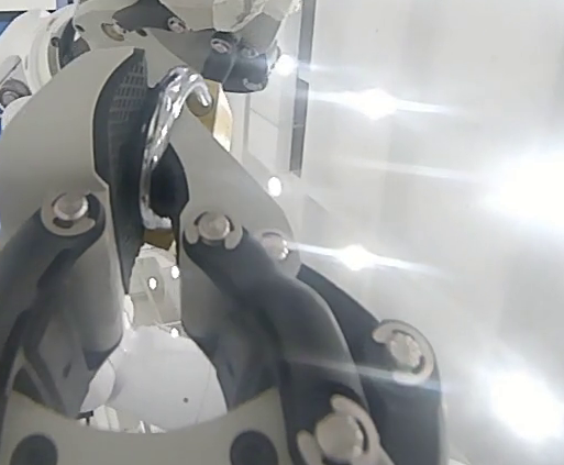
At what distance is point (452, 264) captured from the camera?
17.280ft

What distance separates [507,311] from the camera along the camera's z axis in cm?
499.5

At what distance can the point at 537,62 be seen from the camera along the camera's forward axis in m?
4.240

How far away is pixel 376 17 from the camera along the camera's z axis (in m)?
5.186

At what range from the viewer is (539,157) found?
444.4 cm

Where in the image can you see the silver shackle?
[158, 135]

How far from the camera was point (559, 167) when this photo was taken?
437.4 centimetres

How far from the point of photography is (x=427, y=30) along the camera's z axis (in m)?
4.803

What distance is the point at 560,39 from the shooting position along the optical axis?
4067mm
